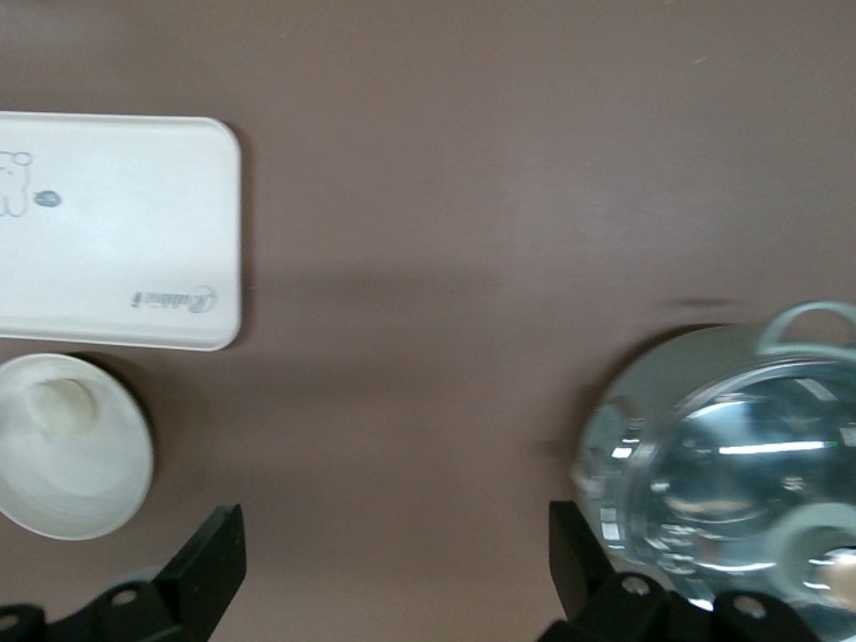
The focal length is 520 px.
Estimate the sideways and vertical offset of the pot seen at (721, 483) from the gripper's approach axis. Right: 25.9 centimeters, down: 10.7 centimeters.
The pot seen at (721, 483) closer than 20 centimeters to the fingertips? No.
